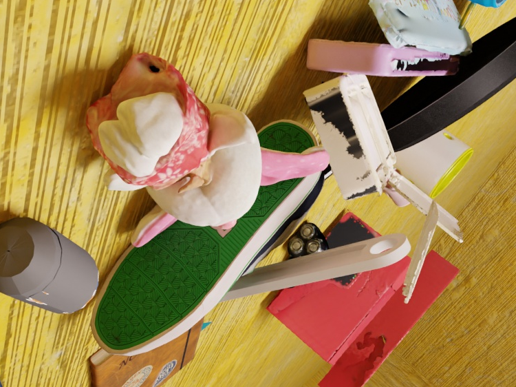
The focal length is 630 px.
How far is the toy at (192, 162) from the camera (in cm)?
39.4
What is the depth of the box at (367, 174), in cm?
53.7
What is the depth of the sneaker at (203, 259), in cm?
51.8
